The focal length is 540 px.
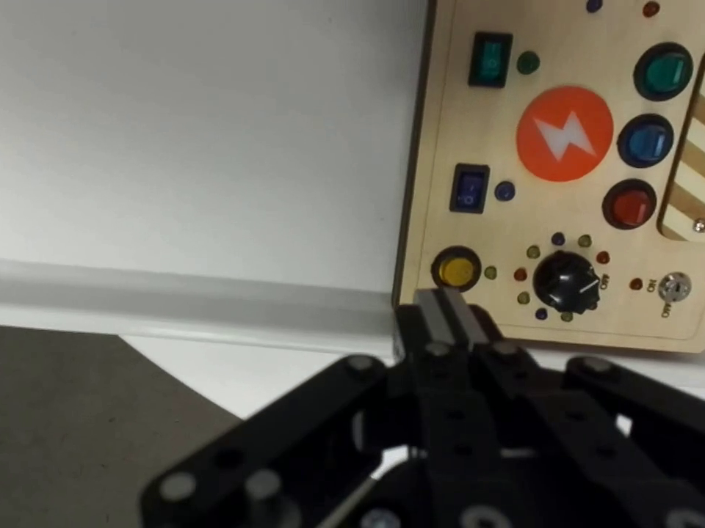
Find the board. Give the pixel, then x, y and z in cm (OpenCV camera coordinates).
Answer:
(645, 323), at (14.0, 2.9, 26.2)

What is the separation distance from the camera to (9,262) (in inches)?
11.04

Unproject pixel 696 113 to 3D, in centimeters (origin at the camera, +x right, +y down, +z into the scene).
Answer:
(14.4, -6.3, 23.0)

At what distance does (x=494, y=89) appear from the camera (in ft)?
0.754

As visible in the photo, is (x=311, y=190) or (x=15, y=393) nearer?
(x=311, y=190)

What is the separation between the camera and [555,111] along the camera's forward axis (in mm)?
233

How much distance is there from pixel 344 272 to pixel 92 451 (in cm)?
108.2

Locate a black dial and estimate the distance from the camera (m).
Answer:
[566, 281], 0.248 m

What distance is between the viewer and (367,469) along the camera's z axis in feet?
0.402

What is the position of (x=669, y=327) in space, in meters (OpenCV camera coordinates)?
(0.151, 0.030, 0.262)

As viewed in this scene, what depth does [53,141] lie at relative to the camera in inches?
10.21

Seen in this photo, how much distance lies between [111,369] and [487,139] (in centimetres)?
103.3

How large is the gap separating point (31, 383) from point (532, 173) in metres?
1.138

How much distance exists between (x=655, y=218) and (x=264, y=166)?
7.20 inches

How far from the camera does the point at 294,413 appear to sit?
103mm

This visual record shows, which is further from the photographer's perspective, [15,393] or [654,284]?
[15,393]

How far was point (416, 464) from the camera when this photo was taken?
9.6 cm

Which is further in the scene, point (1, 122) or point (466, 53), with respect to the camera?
point (1, 122)

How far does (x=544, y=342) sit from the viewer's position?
0.276m

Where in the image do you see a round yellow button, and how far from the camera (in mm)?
(456, 270), 257 mm
